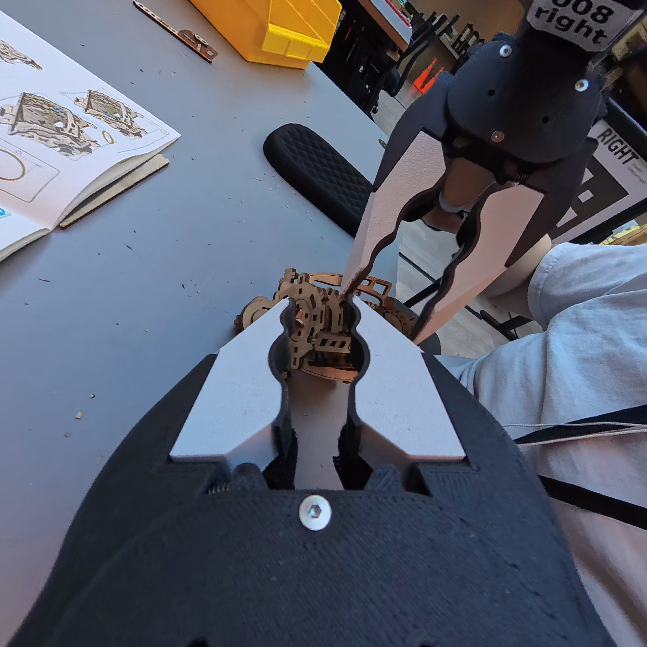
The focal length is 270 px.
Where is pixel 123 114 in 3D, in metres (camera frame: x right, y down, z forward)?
(-0.156, -0.163, 0.212)

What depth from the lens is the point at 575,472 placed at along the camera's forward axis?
19.5cm

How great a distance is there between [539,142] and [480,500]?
6.65 inches

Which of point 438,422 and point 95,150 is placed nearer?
point 438,422

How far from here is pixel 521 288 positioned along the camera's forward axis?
1.185 feet

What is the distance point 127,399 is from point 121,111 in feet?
0.74

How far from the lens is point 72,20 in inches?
9.17

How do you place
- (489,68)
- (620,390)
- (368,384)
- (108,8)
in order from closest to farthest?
(368,384)
(489,68)
(620,390)
(108,8)

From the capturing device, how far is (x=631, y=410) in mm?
196

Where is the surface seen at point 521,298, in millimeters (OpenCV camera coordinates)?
(270, -35, 370)

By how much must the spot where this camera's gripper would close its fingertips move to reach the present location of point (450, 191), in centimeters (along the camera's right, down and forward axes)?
(8.6, -7.4, 3.0)

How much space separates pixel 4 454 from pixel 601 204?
894 mm

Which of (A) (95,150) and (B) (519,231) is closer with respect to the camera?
(B) (519,231)

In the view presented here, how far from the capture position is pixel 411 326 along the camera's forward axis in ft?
0.61

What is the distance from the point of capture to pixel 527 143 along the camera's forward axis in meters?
0.14

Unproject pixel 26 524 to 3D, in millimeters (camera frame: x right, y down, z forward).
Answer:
(-110, 74, 100)

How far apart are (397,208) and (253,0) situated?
16.05 inches

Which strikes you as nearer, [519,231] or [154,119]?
[519,231]

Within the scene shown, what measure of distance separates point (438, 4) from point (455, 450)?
7483mm

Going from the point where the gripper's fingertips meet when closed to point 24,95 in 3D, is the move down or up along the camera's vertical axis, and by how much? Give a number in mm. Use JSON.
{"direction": "up", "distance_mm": 123}

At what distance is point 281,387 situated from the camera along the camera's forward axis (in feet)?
0.27

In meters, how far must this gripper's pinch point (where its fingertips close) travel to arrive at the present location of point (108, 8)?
0.38

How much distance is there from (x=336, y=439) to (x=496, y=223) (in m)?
0.16

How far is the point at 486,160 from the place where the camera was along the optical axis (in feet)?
0.49

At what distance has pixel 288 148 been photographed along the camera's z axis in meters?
0.30

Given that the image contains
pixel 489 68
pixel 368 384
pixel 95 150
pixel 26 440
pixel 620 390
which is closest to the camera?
pixel 368 384

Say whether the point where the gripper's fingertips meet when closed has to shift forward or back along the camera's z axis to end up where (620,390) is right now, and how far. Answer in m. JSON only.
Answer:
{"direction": "forward", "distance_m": 0.057}
